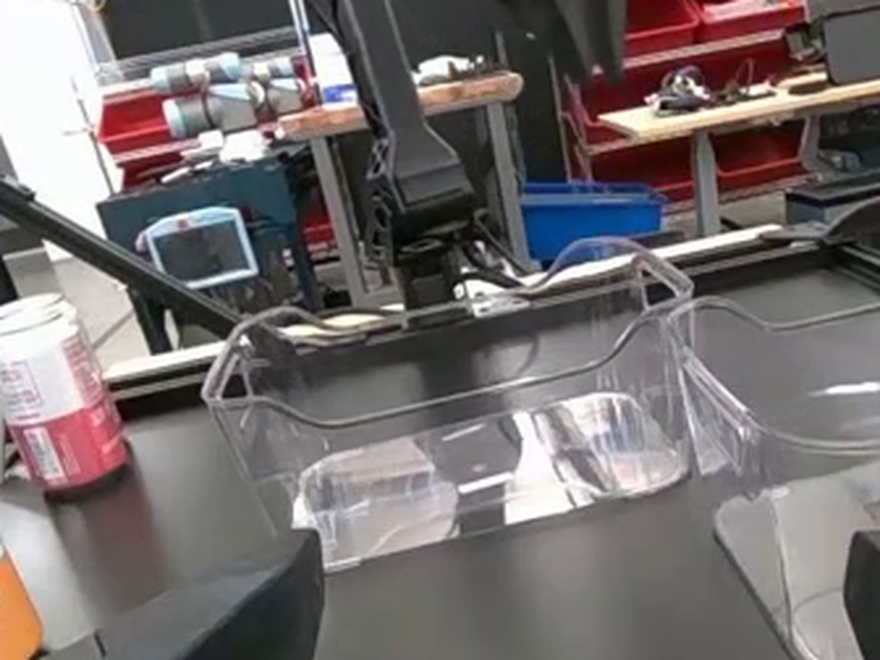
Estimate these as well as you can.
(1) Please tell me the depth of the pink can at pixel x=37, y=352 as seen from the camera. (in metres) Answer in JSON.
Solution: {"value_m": 0.577}
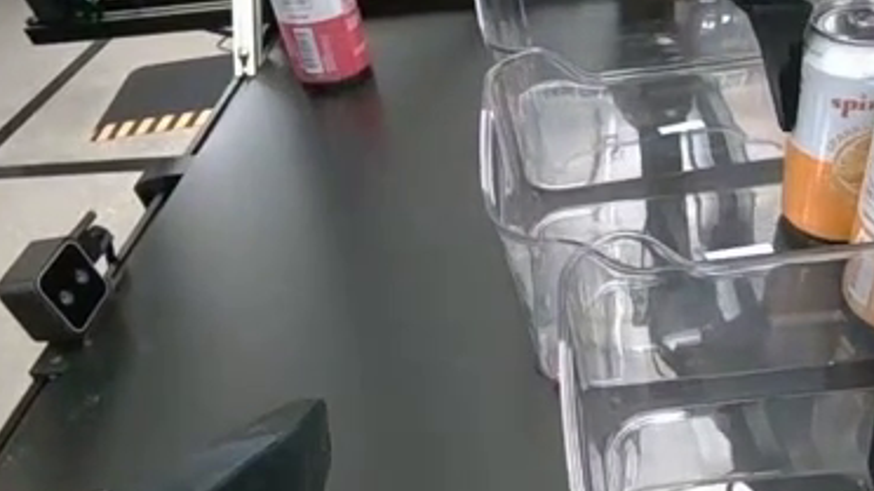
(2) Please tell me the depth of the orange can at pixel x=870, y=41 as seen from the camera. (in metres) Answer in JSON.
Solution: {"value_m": 0.354}
